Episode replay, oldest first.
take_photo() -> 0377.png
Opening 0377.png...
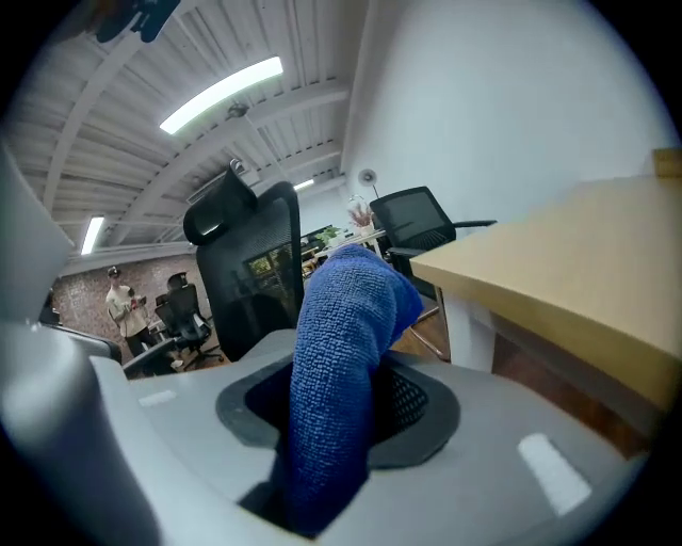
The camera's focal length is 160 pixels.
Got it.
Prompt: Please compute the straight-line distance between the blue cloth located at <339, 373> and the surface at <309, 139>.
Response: 392.9 cm

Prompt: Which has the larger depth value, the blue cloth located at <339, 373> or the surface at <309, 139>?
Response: the surface at <309, 139>

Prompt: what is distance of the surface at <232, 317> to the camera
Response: 47.3 cm

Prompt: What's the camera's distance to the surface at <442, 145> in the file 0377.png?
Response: 94.7 cm

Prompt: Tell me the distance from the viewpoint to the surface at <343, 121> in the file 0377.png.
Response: 223.2 cm

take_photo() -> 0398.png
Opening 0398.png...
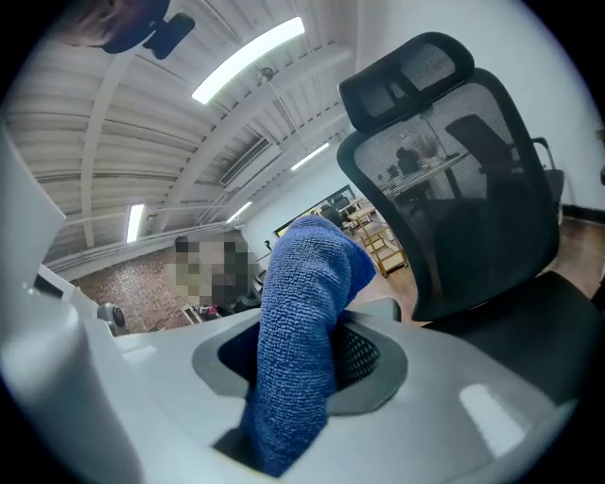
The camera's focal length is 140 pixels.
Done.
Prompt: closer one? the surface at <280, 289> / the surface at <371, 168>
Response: the surface at <280, 289>

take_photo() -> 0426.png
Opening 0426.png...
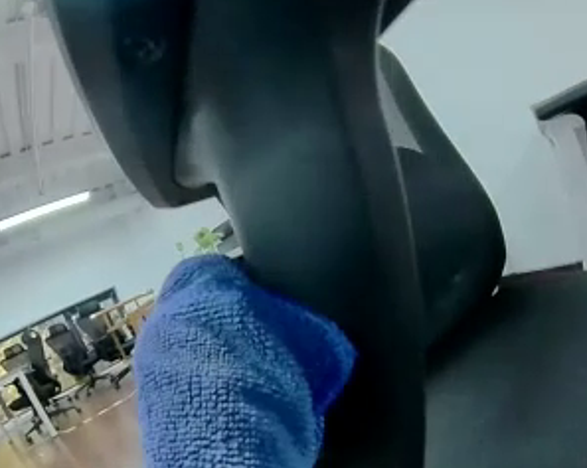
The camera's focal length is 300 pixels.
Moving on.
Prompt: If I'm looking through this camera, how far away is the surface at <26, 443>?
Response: 179.9 cm

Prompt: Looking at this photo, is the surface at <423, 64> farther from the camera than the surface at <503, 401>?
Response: yes

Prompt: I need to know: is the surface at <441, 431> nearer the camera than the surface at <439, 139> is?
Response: yes

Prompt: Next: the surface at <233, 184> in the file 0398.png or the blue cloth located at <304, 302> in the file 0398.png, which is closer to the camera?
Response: the blue cloth located at <304, 302> in the file 0398.png

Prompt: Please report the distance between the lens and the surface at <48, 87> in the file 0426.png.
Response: 222.7 cm

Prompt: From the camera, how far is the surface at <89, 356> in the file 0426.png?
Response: 326.7 cm

